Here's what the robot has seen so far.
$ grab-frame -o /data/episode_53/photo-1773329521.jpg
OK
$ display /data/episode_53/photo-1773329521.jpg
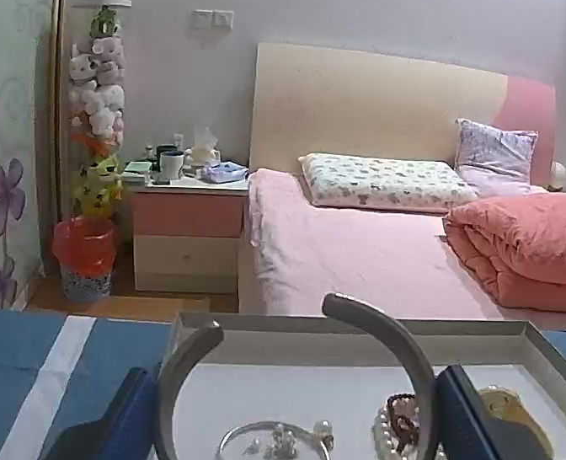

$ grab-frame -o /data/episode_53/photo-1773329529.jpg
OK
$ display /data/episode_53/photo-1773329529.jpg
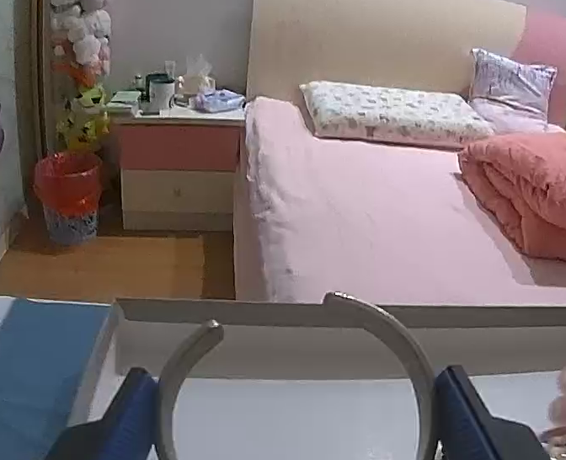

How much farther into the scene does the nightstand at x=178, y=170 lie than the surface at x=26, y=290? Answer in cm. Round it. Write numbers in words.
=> Thirty-one centimetres.
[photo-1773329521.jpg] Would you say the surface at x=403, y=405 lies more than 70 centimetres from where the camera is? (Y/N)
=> N.
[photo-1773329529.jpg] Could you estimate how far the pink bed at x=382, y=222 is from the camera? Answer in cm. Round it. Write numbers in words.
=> One hundred nineteen centimetres.
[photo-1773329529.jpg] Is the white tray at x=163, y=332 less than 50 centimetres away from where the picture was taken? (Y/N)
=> Y.
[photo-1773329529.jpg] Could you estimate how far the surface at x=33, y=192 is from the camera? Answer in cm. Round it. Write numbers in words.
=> One hundred ninety-seven centimetres.
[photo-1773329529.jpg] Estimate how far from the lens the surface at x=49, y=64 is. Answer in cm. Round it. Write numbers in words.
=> One hundred eighty-three centimetres.
